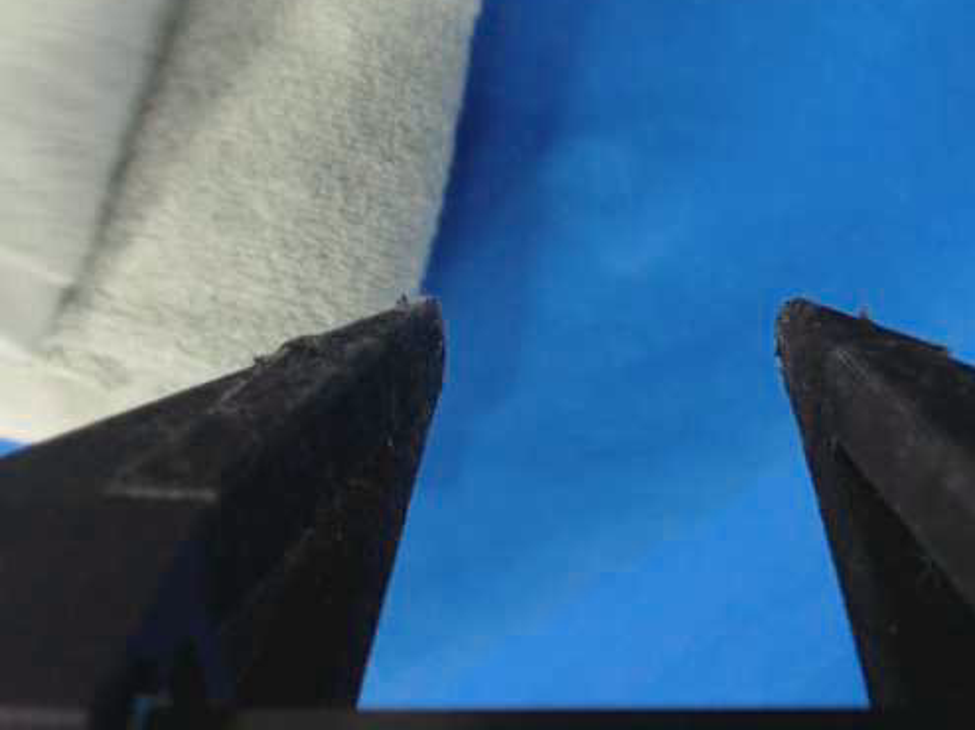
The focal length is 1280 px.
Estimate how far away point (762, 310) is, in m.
0.325
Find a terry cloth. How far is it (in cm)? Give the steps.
Pixel: (273, 208)
Edge pixels: (159, 65), (443, 188)
Size in pixels = sqrt((443 - 159)^2 + (188 - 65)^2) = 309 px
Real size ≈ 7.0 cm
Depth = focal length * real size / size in pixels = 1280 * 7.0 / 309 = 29.0 cm
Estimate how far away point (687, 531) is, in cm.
31.8
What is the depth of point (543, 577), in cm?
31.7
